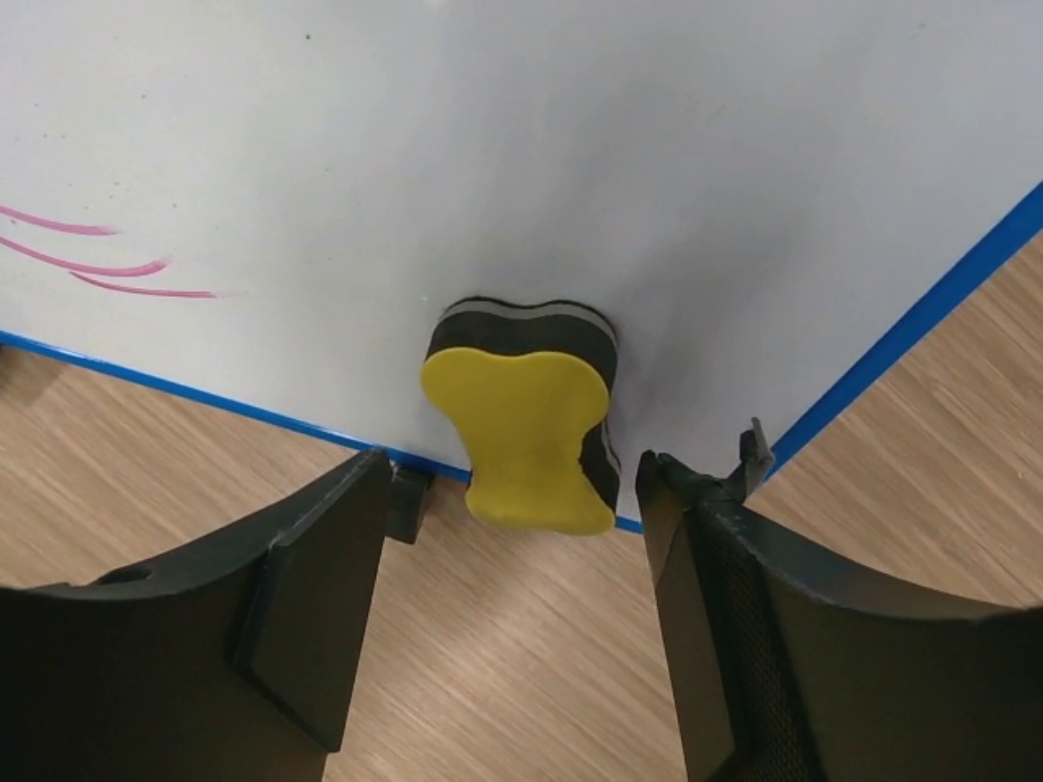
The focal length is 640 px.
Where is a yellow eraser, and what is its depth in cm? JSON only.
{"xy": [519, 375], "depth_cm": 12.7}
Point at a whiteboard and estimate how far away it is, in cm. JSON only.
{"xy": [747, 178], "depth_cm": 10.2}
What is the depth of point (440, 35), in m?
0.093
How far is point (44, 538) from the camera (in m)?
0.210
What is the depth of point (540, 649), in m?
0.219
